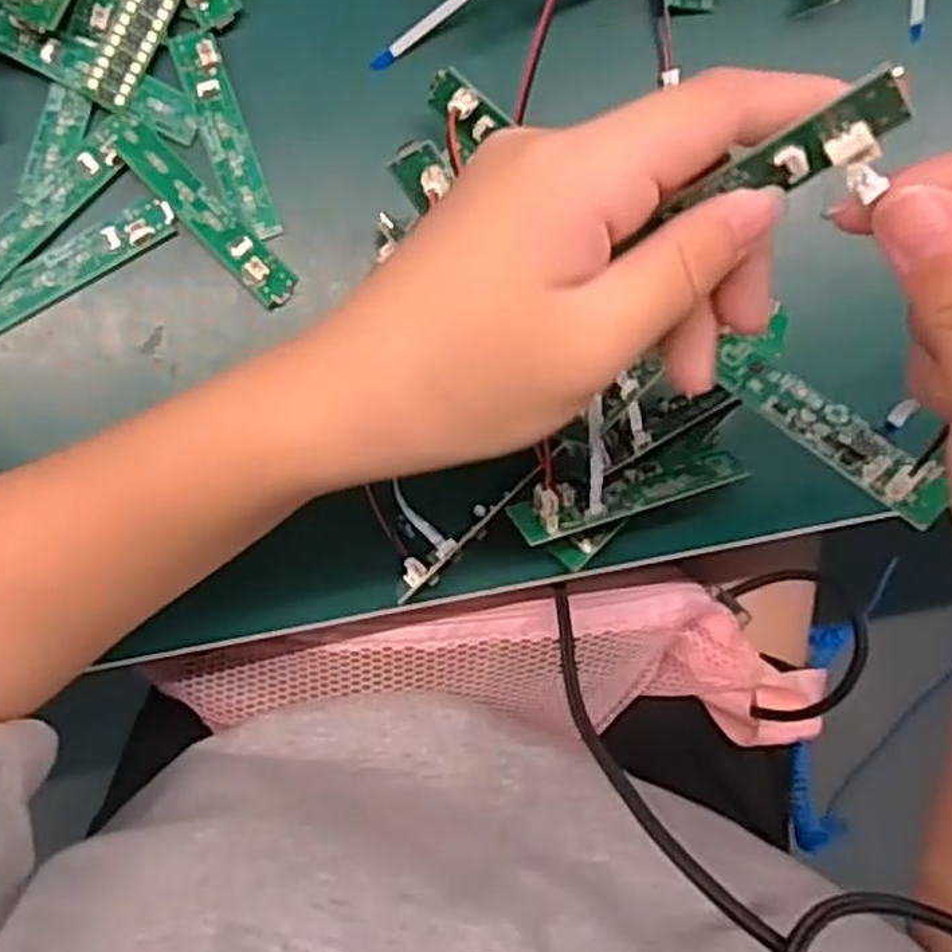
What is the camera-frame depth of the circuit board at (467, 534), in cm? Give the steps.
Edge pixels: (401, 587), (538, 477)
True size across the view ≈ 6.5 cm
Size in pixels = √((538 − 401)² + (587 − 477)²) = 176 px
Focal length ≈ 900 px
Distance = focal length × true size / size in pixels = 900 × 6.5 / 176 = 33.2 cm
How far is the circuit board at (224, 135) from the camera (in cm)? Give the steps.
Edge pixels: (190, 30), (264, 241)
True size across the view ≈ 8.6 cm
Size in pixels = √((264 − 190)² + (241 − 30)²) = 224 px
Distance = focal length × true size / size in pixels = 900 × 8.6 / 224 = 34.6 cm
